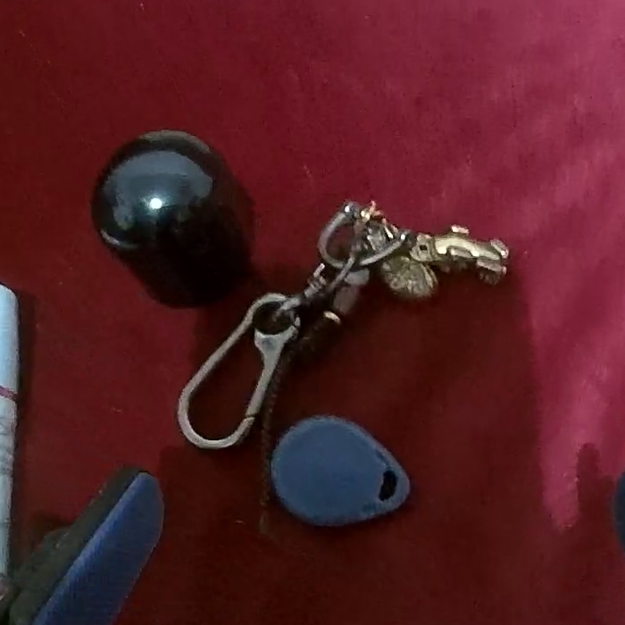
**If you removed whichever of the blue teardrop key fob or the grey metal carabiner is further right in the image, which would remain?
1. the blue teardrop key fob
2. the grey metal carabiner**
2

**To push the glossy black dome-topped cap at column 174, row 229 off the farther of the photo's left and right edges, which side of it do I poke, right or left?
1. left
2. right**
1

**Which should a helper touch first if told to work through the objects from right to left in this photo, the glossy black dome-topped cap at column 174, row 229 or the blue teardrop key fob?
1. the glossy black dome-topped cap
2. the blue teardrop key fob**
2

